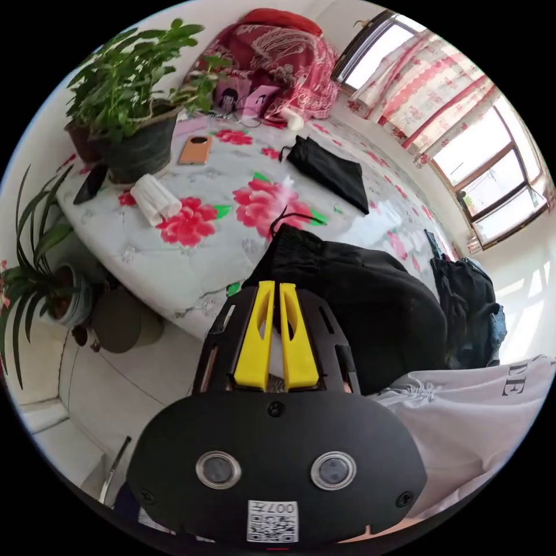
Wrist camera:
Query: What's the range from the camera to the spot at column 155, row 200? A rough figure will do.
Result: about 26 centimeters
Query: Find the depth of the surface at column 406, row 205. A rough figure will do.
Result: about 96 centimeters
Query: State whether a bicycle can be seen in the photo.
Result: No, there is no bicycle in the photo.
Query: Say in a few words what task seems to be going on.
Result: Handling black fabric items
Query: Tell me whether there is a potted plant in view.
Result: Yes, there is.
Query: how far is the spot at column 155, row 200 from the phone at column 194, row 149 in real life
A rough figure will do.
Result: about 28 centimeters
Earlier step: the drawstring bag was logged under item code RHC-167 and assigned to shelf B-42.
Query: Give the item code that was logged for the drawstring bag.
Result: The drawstring bag was logged under item code RHC-167.
